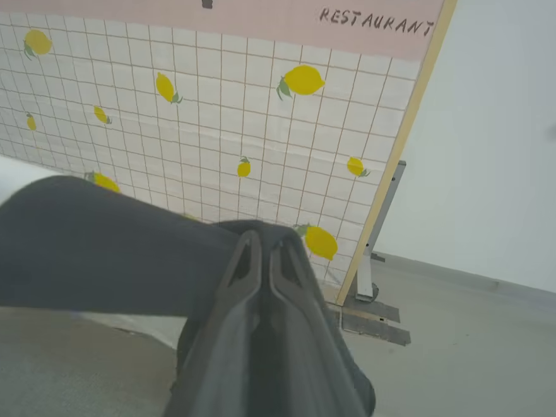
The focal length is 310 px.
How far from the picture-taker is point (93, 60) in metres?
0.638

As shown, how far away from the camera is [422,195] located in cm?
81.2

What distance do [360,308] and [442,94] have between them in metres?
0.560

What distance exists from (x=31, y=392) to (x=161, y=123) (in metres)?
0.557

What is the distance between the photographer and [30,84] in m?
0.704

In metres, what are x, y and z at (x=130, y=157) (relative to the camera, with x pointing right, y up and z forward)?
(-0.372, 0.129, 0.757)

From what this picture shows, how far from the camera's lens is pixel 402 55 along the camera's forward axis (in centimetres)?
51.9

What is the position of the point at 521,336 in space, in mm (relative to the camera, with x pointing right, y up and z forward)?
(653, -344, 862)

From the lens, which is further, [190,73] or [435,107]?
[435,107]

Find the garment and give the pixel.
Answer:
[57,250]

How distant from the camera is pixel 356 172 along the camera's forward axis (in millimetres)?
641

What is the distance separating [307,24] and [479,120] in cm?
43.0

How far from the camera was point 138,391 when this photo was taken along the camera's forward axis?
0.295m

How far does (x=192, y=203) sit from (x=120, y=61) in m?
0.358

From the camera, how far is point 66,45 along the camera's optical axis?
24.83 inches

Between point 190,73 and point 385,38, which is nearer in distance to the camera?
point 385,38

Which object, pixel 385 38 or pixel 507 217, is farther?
pixel 507 217

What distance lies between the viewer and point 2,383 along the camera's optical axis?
0.271 m
